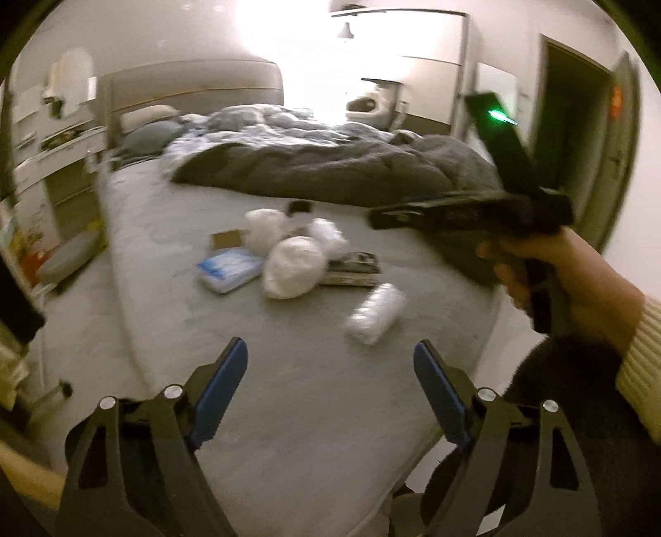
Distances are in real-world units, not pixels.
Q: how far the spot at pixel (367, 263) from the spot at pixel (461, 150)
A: Approx. 30.5 centimeters.
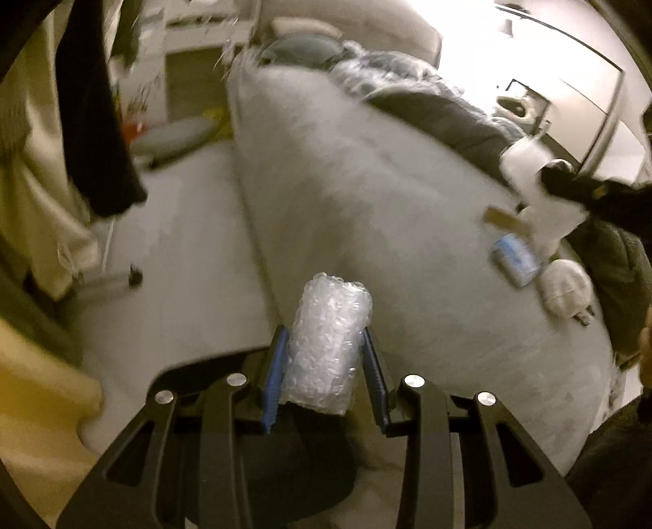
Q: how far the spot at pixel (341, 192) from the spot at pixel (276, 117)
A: Approx. 34.7 centimeters.
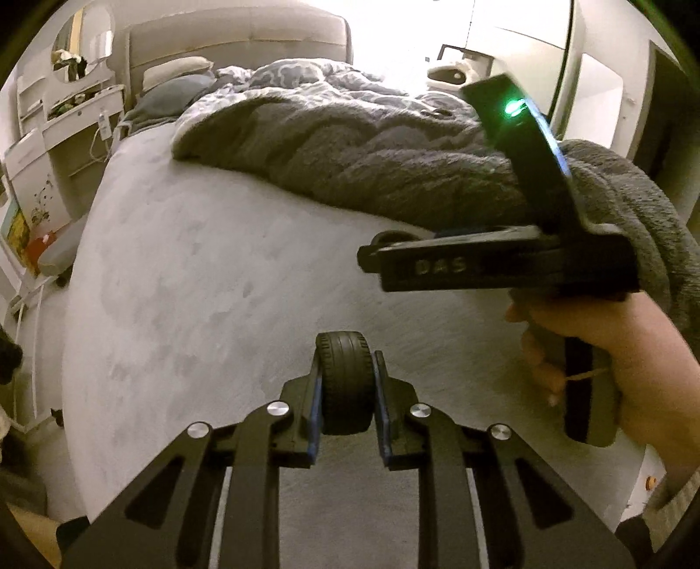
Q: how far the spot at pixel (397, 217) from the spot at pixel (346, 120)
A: Approx. 13.0 centimeters.
